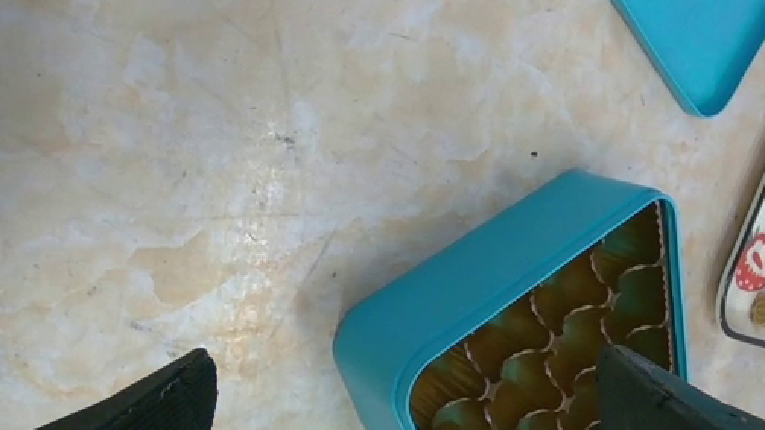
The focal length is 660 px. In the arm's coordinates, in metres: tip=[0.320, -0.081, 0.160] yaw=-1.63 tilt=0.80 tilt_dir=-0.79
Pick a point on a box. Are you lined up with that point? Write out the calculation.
Box: pixel (469, 345)
Going straight down, the gripper lands at: (201, 234)
Error right in the image: about 0.106 m
Error up in the image: about -0.059 m
Image right, in the arm's axes = (cos(yaw), sin(yaw)) = (cos(-1.63), sin(-1.63)) = (-0.059, -0.998)
Image up, in the arm's axes = (-sin(yaw), cos(yaw)) = (0.998, -0.059)
Move = error right * image right + error up * image up = 0.106 * (-0.059, -0.998) + (-0.059) * (0.998, -0.059) = (-0.065, -0.102) m
New position = tip + move = (0.320, -0.081) + (-0.065, -0.102) = (0.255, -0.183) m
Length of the move = sqrt((-0.065)^2 + (-0.102)^2) = 0.121 m
Lined up (within 0.02 m)? 0.121 >= 0.02, so no
